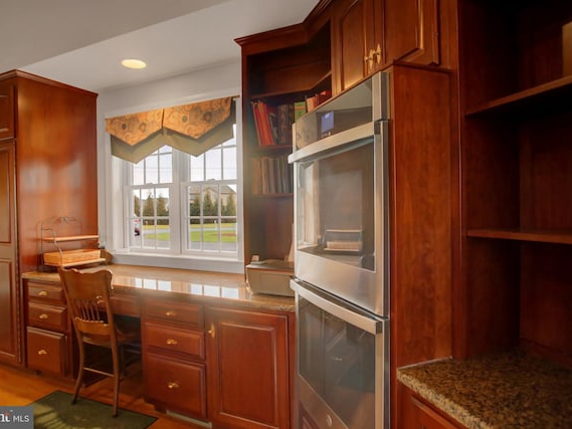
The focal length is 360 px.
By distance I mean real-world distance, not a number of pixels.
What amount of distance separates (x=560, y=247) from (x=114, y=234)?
3268mm

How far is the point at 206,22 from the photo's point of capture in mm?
2116

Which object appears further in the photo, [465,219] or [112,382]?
[112,382]

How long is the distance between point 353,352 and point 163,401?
1487 mm

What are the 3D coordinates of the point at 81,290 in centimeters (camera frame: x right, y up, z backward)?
(-128, -48, -224)

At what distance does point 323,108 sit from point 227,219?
172 cm

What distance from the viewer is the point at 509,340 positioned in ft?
4.06

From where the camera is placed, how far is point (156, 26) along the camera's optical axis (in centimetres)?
213

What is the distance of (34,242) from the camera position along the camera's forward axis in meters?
2.82

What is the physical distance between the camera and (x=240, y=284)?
2312 mm

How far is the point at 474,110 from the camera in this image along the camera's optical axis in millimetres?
1112

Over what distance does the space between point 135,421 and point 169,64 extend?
2.45 meters

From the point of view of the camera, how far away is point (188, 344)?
80.8 inches

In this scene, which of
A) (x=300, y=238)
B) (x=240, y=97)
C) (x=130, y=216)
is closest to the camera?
(x=300, y=238)

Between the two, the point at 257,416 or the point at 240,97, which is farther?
the point at 240,97

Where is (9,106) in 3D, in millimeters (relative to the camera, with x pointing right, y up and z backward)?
(-2115, 823, -2743)

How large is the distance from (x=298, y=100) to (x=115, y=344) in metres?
1.92

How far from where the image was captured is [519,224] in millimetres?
1233

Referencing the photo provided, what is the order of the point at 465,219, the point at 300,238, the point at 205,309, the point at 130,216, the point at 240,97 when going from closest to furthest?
the point at 465,219, the point at 300,238, the point at 205,309, the point at 240,97, the point at 130,216

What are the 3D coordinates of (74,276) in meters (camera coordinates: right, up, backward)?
(-1.32, -0.39, -2.24)

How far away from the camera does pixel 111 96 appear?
3.26 m

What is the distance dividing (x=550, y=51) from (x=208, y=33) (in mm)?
1833

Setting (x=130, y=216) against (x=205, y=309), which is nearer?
(x=205, y=309)
